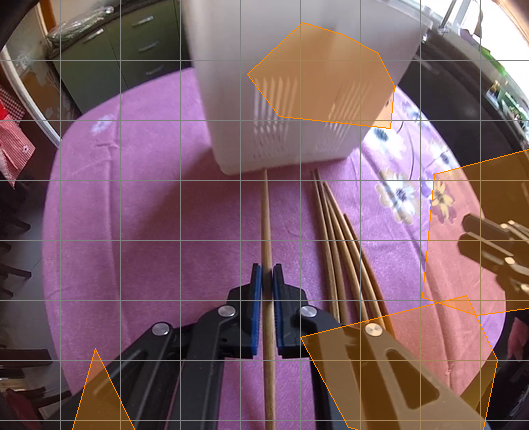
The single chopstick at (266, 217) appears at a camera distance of 5.9 in.
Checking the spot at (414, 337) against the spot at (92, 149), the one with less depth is the spot at (414, 337).
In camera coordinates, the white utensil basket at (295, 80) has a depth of 3.9 in.
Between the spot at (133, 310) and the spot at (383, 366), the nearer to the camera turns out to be the spot at (383, 366).
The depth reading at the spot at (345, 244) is 6.4 in.
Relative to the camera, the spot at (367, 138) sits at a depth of 8.5 in.
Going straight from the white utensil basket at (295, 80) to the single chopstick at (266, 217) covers 3.7 in.
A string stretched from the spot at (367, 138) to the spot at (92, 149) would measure 13.6 in.
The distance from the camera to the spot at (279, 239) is 6.5 in.
